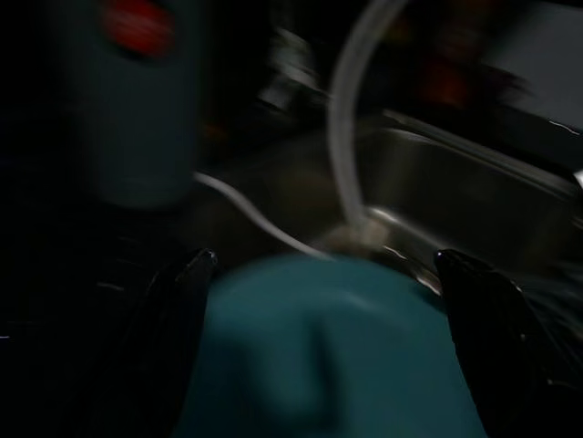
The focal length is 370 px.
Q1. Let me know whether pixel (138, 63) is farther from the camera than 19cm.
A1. Yep.

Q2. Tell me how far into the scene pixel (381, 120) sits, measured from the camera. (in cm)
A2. Pixel (381, 120) sits 66.8cm from the camera.

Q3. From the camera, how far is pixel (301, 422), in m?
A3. The z-distance from the camera to pixel (301, 422) is 0.194m.

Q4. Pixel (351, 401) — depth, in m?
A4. In camera coordinates, pixel (351, 401) has a depth of 0.208m.

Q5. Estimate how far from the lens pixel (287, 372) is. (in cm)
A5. Pixel (287, 372) has a depth from the camera of 21.7cm.

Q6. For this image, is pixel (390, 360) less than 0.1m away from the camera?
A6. Nope.

